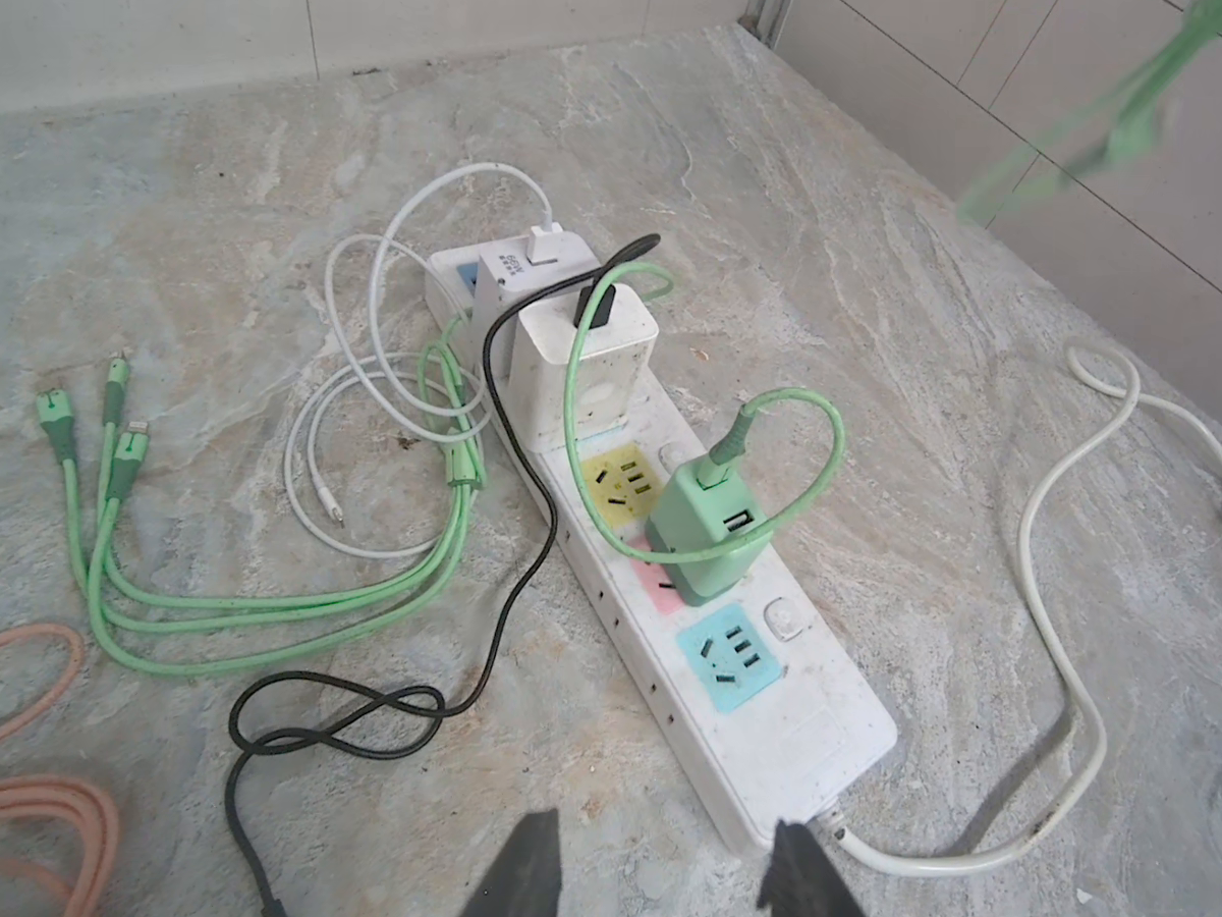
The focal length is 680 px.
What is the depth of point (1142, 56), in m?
0.530
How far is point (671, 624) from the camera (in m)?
0.277
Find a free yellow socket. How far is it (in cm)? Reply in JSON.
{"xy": [616, 482], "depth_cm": 30.8}
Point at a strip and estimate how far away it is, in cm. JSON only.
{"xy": [774, 734], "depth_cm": 26.3}
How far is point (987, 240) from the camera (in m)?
0.582
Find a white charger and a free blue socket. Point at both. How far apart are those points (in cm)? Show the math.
White charger: pixel (594, 369), depth ≈ 27.7 cm
Free blue socket: pixel (733, 655), depth ≈ 27.6 cm
Difference across the image ≈ 12.2 cm
Depth difference = 27.7 − 27.6 = 0.1 cm
Total distance = √(difference across the image² + depth difference²) = √(12.2² + 0.1²) = 12.2 cm
